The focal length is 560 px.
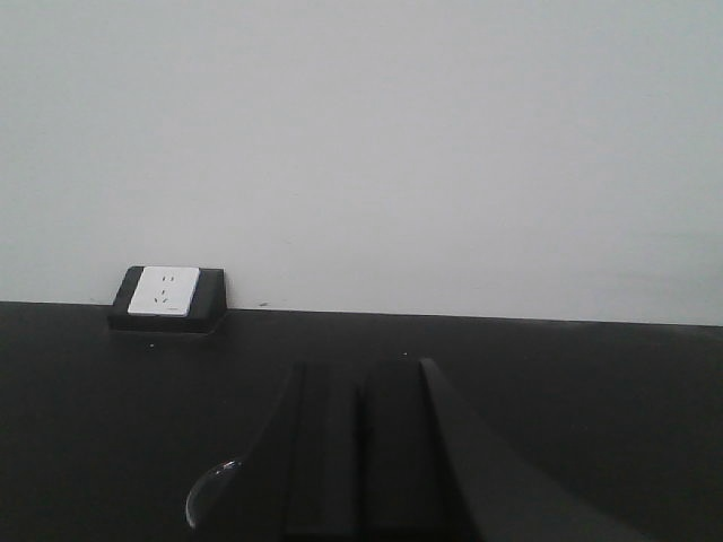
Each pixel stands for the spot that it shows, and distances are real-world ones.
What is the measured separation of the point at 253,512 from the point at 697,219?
0.858 m

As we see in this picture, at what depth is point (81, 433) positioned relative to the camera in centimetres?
57.1

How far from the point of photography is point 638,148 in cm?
75.8

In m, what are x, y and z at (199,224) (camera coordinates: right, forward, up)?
(-0.244, 0.839, 0.044)

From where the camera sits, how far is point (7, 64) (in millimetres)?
792

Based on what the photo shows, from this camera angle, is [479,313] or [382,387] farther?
[479,313]

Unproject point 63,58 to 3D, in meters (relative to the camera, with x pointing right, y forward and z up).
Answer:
(-0.415, 0.784, 0.273)

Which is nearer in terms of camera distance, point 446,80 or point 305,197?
point 446,80

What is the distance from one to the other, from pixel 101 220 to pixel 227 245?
0.194m

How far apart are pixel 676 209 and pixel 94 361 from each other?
80.1cm

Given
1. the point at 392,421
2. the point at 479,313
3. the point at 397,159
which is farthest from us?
the point at 479,313

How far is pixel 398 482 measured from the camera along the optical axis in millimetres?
83

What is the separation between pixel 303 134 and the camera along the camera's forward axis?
0.789m

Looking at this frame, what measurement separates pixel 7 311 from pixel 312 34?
0.625m

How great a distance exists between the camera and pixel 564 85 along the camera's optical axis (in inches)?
29.25

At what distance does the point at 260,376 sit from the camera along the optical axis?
681 mm

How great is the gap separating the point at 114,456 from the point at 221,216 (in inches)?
15.36

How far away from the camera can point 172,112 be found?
2.602ft

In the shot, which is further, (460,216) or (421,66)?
(460,216)

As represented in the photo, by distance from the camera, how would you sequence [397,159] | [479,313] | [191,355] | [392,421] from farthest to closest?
[479,313] > [397,159] > [191,355] > [392,421]

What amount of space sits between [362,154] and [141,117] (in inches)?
12.51

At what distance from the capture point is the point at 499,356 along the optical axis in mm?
727

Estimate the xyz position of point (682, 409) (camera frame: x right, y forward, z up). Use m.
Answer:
(0.345, 0.606, -0.168)
